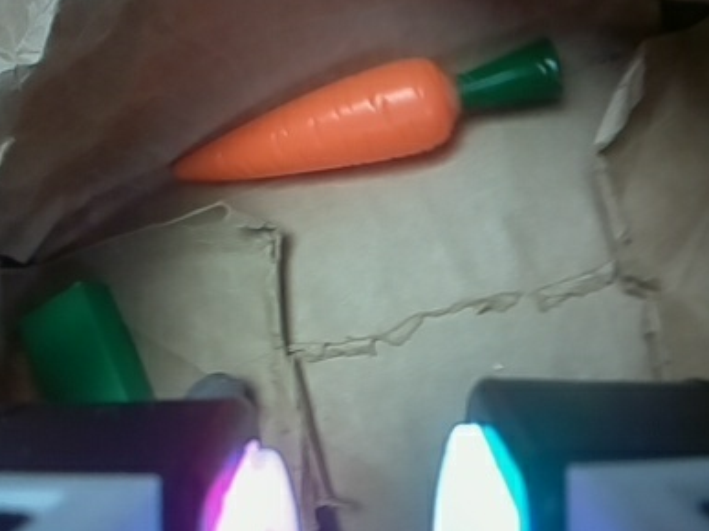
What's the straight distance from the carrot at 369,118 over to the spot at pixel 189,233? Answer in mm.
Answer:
73 millimetres.
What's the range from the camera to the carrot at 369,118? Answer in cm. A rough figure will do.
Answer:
19 centimetres.
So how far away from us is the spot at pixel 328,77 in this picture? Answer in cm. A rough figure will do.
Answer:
20 centimetres.
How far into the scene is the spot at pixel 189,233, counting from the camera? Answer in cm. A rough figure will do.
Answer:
21 centimetres.
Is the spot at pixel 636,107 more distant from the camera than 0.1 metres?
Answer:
Yes.
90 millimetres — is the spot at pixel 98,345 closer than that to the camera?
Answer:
No.
